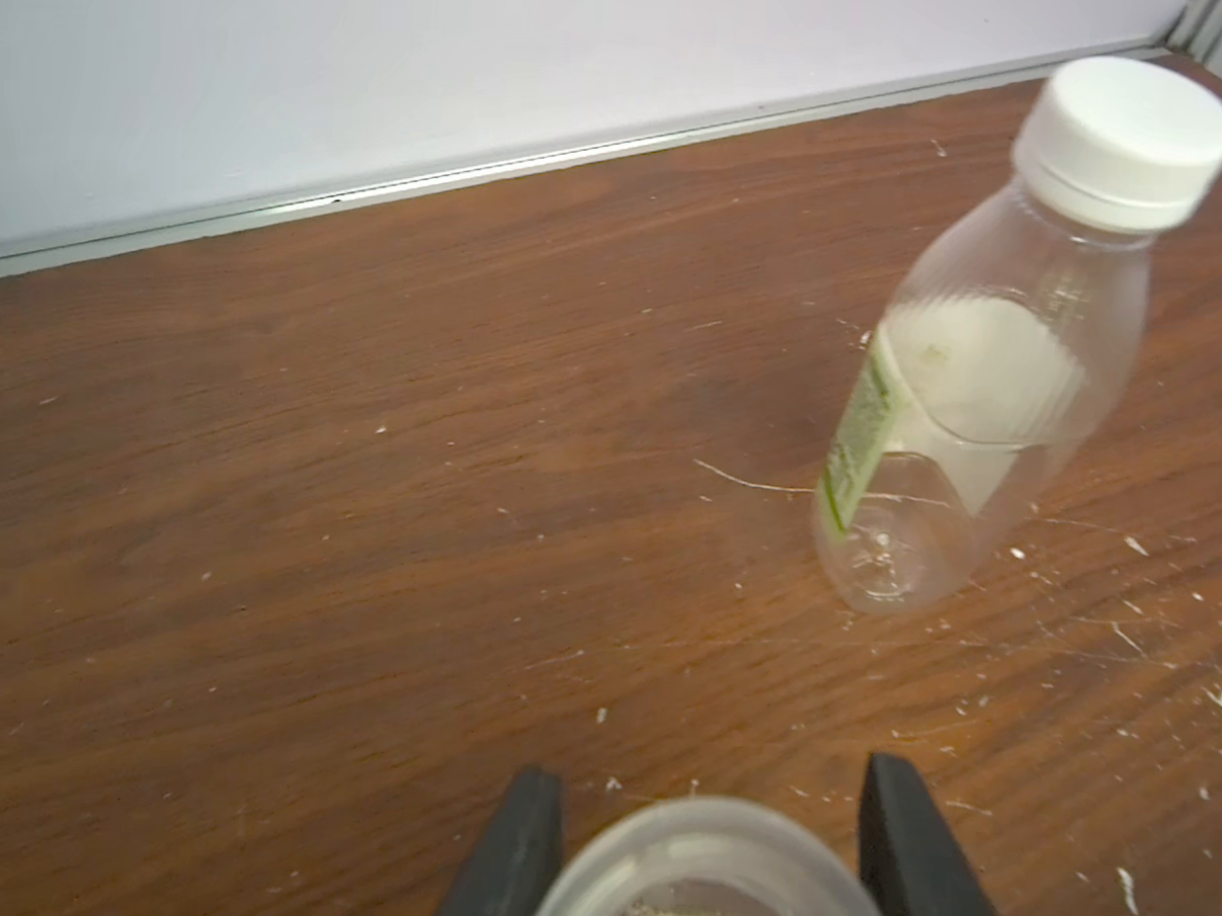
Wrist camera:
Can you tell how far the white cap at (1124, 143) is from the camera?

14 cm or so.

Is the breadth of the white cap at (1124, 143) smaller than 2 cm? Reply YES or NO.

NO.

